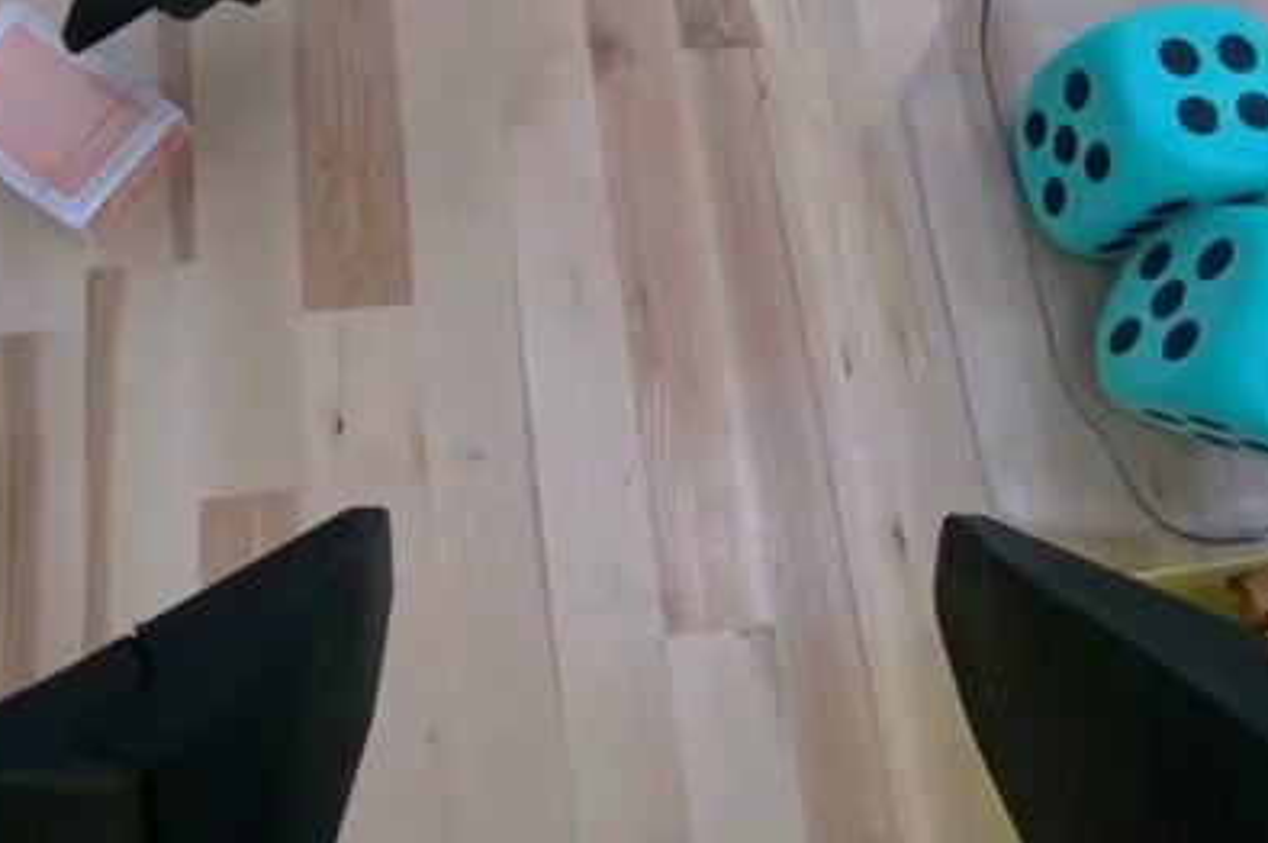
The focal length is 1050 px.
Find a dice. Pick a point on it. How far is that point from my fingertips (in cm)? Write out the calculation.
Where the fingertips would meet: at (673, 556), depth ≈ 10.9 cm
Dice: at (1166, 117), depth ≈ 40.1 cm
Ahead = object depth - fingertip depth = 40.1 - 10.9 = 29.2 cm
Right of the fingertips ≈ 21.9 cm
Down from the fingertips ≈ -11.9 cm
Distance = √(ahead² + right² + down²) = √(29.2² + 21.9² + (-11.9)²) = 38.4 cm
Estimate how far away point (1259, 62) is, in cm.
41.3
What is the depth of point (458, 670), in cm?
40.2
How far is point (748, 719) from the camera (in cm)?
40.7
